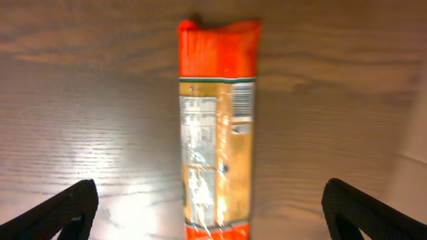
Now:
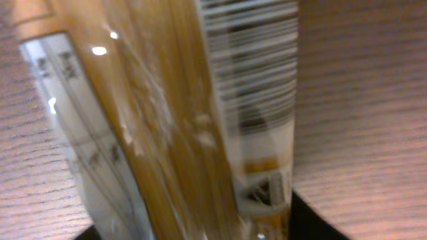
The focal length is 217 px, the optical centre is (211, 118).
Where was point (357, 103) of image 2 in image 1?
[270, 129]
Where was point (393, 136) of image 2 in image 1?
[279, 142]
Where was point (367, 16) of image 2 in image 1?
[273, 106]
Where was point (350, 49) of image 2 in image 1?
[269, 113]
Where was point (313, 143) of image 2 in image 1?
[257, 139]
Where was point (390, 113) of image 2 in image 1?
[278, 134]
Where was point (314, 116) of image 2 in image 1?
[258, 130]
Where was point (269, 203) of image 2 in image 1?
moved
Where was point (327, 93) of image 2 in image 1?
[262, 124]
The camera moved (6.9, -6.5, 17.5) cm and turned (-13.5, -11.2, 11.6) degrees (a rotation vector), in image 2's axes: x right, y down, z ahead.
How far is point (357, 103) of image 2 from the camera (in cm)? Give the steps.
In image 1: (270, 129)
Lens distortion: small
Without the rotation = (270, 129) rotated by (13.5, 11.2, -11.6) degrees = (316, 58)
Shift in y = 58 - 103 = -45 px
Pixels from centre = 58 - 118 = -60 px
Depth = (focal length * move down - pixels from centre * move ahead) / shift = (217 * (-6.5) - (-60) * 17.5) / (-45) = (-1410.5 - (-1050)) / (-45) = -360.5 / (-45) = 8.0 cm
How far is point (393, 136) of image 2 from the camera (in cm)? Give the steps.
In image 1: (279, 142)
Lens distortion: small
Without the rotation = (279, 142) rotated by (13.5, 11.2, -11.6) degrees = (329, 70)
Shift in y = 70 - 136 = -66 px
Pixels from centre = 70 - 118 = -48 px
Depth = (focal length * move down - pixels from centre * move ahead) / shift = (217 * (-6.5) - (-48) * 17.5) / (-66) = (-1410.5 - (-840)) / (-66) = -570.5 / (-66) = 8.6 cm
